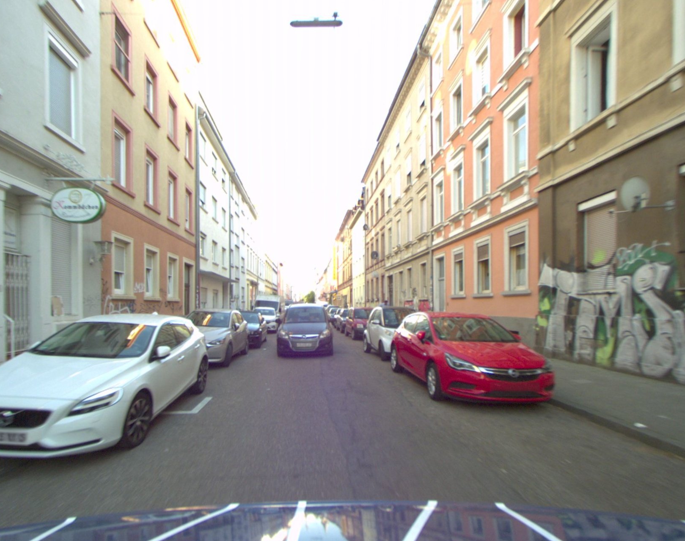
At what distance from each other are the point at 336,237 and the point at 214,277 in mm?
52637

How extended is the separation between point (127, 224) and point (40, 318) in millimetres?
4757

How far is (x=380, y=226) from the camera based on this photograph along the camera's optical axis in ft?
110

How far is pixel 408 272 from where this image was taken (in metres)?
24.4

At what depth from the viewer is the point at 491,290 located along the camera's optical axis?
13.6 metres

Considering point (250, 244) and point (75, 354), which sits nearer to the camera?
point (75, 354)

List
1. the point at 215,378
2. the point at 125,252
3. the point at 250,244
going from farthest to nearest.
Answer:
1. the point at 250,244
2. the point at 125,252
3. the point at 215,378

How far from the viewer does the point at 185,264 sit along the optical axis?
1721 centimetres

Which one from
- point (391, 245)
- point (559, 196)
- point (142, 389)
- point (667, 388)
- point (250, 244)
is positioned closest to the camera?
point (142, 389)

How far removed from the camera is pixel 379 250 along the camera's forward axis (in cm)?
3365

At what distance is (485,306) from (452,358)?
331 inches

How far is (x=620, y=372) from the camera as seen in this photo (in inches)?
317

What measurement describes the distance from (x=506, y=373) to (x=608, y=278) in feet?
15.5

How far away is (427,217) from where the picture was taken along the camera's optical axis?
2089cm

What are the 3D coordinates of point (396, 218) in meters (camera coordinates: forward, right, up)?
(27.57, 3.49, 3.50)

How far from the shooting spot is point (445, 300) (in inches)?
699

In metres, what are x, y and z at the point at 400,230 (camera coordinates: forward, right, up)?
(26.91, 3.69, 2.62)

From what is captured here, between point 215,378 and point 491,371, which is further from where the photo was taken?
point 215,378

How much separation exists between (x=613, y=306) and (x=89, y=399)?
31.0ft

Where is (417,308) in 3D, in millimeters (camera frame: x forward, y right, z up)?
(22208, 4060, -2210)

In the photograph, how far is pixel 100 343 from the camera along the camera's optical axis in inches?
215

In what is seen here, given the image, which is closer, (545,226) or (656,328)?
(656,328)

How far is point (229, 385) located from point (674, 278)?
843 centimetres
